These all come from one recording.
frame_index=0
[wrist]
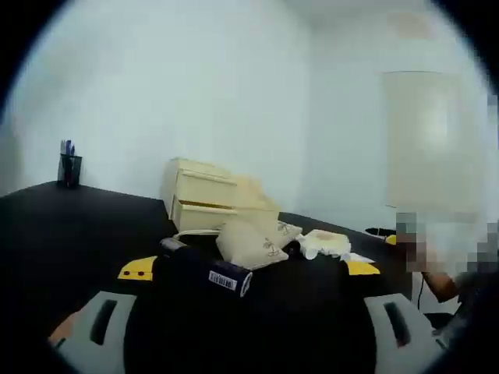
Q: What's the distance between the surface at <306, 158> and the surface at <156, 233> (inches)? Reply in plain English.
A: They're about 34.9 inches apart.
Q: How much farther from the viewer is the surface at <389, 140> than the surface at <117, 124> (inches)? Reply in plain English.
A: Close to 6.0 inches.
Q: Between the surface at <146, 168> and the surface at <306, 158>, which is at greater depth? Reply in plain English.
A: The surface at <306, 158> is more distant.
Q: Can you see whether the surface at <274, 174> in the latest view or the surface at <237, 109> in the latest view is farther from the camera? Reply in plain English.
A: The farther one is the surface at <274, 174> in the latest view.
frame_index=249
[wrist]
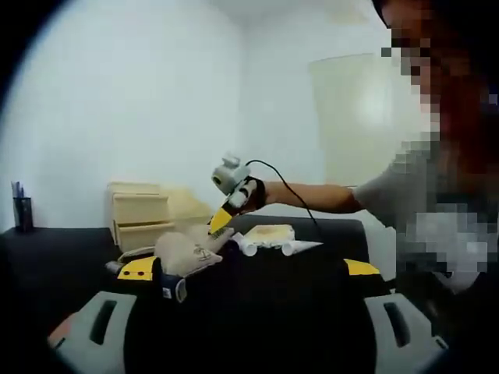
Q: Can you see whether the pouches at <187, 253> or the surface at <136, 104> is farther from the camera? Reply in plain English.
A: The surface at <136, 104>, it's more distant.
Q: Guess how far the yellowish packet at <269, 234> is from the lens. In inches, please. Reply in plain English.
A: About 15.7 inches from the camera.
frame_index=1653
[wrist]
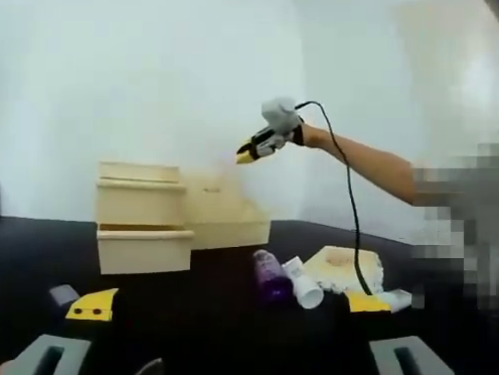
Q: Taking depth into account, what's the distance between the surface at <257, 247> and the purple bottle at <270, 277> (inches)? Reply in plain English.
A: approx 8.1 inches
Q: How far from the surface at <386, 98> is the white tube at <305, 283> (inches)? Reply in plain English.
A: Somewhere around 26.4 inches.
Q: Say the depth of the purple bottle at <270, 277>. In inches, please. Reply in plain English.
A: Around 8.7 inches.
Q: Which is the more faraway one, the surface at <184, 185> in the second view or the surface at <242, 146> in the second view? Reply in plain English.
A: The surface at <242, 146> in the second view.
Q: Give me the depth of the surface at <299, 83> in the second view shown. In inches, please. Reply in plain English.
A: Its depth is about 30.3 inches.
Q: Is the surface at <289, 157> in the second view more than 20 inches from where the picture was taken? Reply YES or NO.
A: YES
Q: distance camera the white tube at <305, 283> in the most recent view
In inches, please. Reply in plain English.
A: It's 8.5 inches away.
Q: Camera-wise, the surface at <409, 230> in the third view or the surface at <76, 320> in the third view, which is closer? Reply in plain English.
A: Going with the surface at <76, 320> in the third view.
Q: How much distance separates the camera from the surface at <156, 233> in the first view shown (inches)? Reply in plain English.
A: About 9.7 inches.
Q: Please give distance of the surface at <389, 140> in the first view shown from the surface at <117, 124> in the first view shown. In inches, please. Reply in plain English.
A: They're about 44.3 inches apart.
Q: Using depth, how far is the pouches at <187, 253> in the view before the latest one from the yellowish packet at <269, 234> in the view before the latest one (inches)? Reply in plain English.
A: Estimated: 9.4 inches.
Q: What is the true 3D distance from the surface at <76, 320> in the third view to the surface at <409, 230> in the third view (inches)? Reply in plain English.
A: The distance is about 28.7 inches.
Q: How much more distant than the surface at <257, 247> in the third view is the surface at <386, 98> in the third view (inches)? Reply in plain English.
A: Around 5.5 inches deeper.
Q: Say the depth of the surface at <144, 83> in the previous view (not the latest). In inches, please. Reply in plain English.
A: The depth is 19.4 inches.
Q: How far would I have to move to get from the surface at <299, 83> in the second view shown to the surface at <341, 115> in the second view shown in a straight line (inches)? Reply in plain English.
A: That's roughly 12.2 inches.
